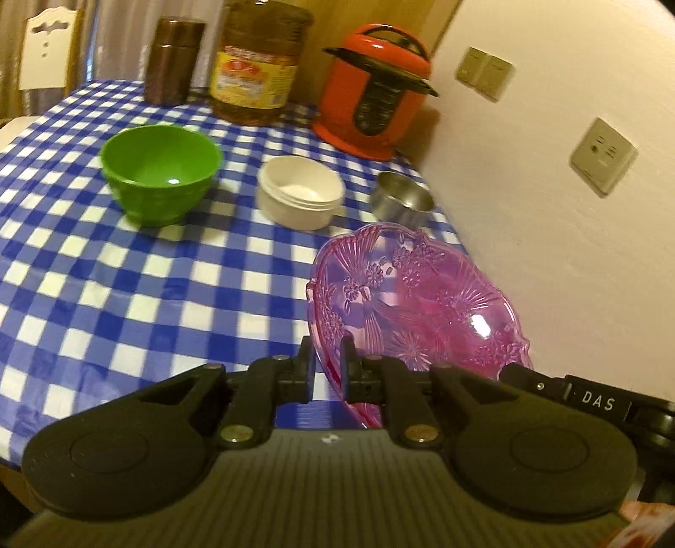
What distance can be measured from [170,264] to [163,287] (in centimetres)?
3.2

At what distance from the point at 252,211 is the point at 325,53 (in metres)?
0.52

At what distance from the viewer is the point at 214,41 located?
0.56 m

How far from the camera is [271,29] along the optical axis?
441mm

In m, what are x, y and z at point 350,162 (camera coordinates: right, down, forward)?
(0.042, -0.209, 0.609)

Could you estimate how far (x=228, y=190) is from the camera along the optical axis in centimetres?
41.7

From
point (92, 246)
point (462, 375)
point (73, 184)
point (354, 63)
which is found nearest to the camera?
point (462, 375)

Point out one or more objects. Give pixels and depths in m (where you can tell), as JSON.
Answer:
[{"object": "clear pink patterned plate", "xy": [414, 304]}, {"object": "small steel bowl", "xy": [403, 202]}, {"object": "large oil bottle", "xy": [257, 63], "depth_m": 0.478}, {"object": "brown jar", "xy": [173, 59], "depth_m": 0.477}, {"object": "cream bowl", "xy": [302, 190]}, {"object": "green bowl", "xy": [163, 171], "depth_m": 0.365}]

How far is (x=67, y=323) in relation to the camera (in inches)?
8.21

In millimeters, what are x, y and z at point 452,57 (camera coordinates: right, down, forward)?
(297, -508, 597)

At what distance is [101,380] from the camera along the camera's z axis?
19.5 cm

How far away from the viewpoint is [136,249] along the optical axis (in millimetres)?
297

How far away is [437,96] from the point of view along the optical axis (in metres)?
0.60

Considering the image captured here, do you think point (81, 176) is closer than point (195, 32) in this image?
Yes

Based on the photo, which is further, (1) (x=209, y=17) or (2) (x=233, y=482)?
(1) (x=209, y=17)

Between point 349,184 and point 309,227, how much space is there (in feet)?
0.59

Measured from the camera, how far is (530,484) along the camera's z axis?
3.8 centimetres
